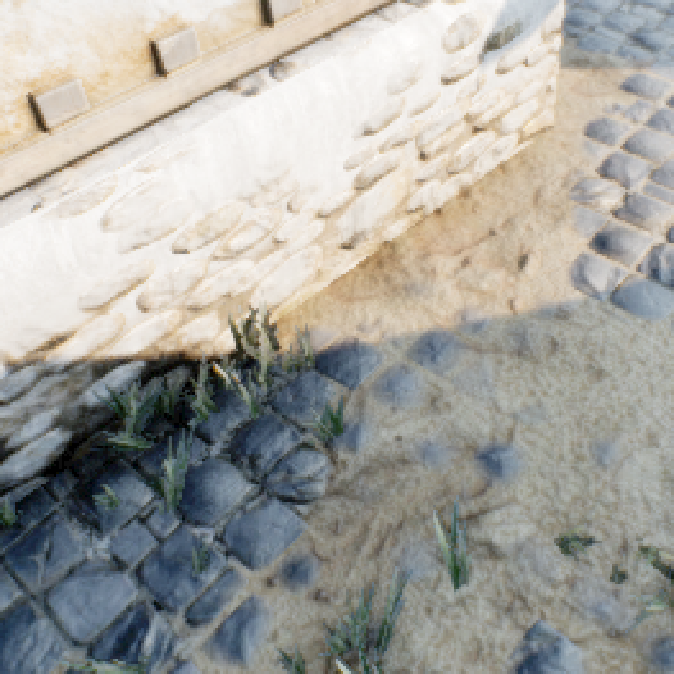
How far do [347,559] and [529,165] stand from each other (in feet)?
7.35

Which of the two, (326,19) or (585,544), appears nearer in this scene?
(585,544)

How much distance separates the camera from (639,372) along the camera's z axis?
3157 millimetres

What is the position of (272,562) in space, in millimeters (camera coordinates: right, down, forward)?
(-202, 718, 2827)

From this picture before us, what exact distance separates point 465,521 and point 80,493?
54.4 inches

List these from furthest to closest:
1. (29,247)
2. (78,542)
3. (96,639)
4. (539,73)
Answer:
(539,73) → (78,542) → (96,639) → (29,247)

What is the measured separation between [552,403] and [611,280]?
0.72 meters

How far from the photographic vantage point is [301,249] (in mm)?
3387

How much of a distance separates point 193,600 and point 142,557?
0.82 ft

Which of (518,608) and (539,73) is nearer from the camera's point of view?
(518,608)

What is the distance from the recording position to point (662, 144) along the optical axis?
4.06 m

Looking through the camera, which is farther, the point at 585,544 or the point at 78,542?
the point at 78,542

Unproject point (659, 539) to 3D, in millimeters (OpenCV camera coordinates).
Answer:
(1053, 639, 2725)

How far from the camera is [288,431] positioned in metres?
3.16

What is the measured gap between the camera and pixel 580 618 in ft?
8.51

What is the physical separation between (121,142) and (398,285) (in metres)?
1.37

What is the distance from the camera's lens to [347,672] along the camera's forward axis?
2388 millimetres

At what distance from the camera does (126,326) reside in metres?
2.97

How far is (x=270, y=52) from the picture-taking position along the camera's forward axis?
3.00m

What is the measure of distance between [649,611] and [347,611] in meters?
0.91

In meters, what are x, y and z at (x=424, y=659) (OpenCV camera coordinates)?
(0.27, 0.94, 2.57)

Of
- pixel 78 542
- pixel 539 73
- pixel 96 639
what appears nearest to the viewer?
pixel 96 639

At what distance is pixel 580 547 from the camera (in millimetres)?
2650
